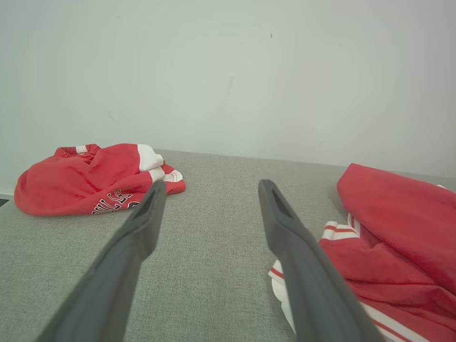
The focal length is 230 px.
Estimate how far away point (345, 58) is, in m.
0.538
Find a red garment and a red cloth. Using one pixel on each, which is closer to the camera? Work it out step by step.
Red garment: at (94, 179), depth ≈ 31.7 cm
Red cloth: at (425, 265), depth ≈ 20.9 cm
Comparison: 20.9 < 31.7
Closer: red cloth
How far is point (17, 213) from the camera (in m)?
0.302
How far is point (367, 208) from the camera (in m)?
0.278
